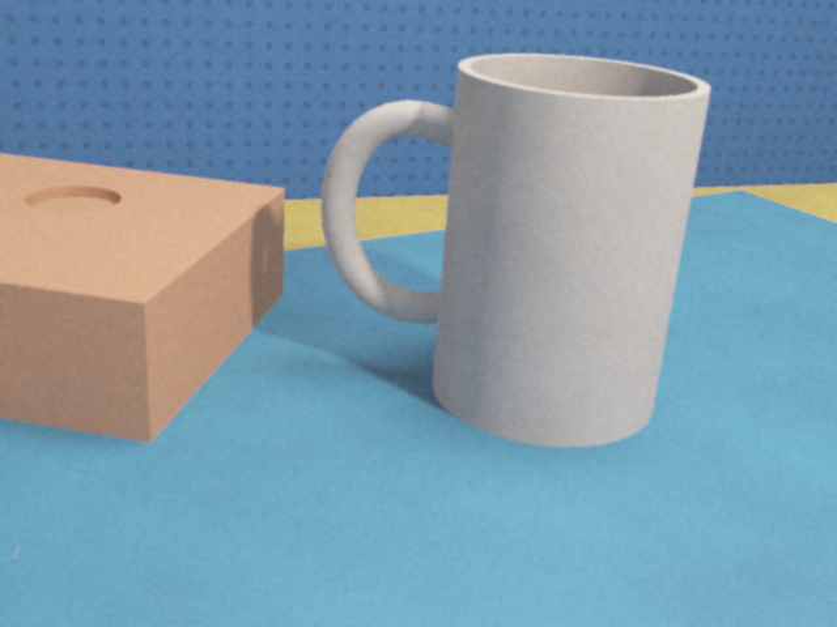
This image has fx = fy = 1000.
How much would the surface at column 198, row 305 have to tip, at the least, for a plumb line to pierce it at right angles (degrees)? 90
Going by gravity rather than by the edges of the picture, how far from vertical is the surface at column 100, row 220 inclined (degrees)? 90
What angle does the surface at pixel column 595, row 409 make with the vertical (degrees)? 0
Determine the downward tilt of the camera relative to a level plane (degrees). 23
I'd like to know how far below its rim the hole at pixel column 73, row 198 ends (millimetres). 4
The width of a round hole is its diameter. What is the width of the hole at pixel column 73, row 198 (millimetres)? 29
